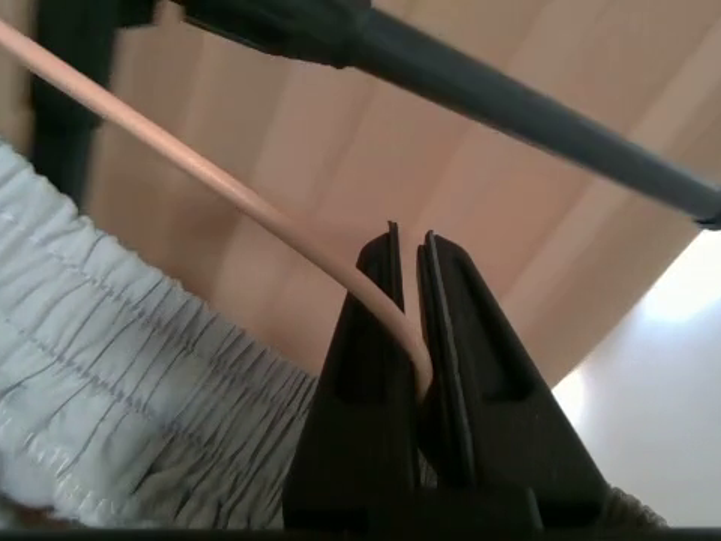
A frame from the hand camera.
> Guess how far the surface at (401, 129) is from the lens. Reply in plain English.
I'd estimate 54.7 centimeters.
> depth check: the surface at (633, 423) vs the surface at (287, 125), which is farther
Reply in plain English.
It's the surface at (633, 423).
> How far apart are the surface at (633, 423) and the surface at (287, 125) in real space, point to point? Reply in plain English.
67.1 centimeters
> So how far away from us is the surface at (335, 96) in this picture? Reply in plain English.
I'd estimate 49.4 centimeters.
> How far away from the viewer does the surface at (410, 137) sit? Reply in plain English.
Maybe 55.7 centimeters.
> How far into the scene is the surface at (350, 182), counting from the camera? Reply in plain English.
It's about 58.0 centimeters away.
